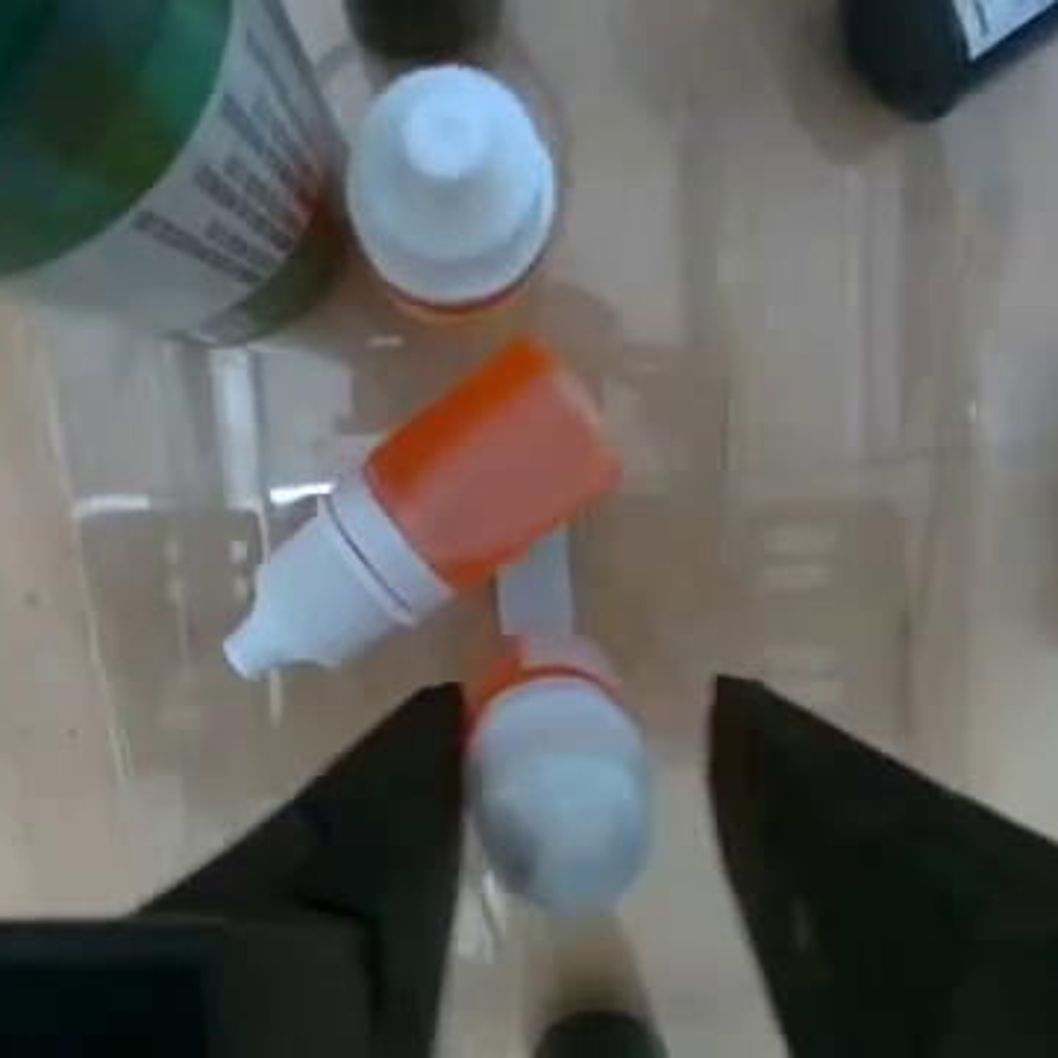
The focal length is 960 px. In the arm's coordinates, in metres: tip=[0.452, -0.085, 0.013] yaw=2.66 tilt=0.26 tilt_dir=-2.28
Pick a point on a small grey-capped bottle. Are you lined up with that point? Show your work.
Small grey-capped bottle: pixel (556, 789)
Going straight down, the gripper lands at: (577, 705)
Error right in the image ≈ -0.006 m
Error up in the image ≈ 0.000 m
Image right, in the arm's axes = (cos(yaw), sin(yaw)) = (cos(2.66), sin(2.66)) = (-0.886, 0.463)
Image up, in the arm's axes = (-sin(yaw), cos(yaw)) = (-0.463, -0.886)
Move = error right * image right + error up * image up = -0.006 * (-0.886, 0.463) + 0.000 * (-0.463, -0.886) = (0.005, -0.003) m
Target = tip + move = (0.452, -0.085) + (0.005, -0.003) = (0.457, -0.088) m
Length of the move = sqrt(0.005^2 + (-0.003)^2) = 0.006 m
Lined up (within 0.02 m)? 0.006 < 0.02, so yes
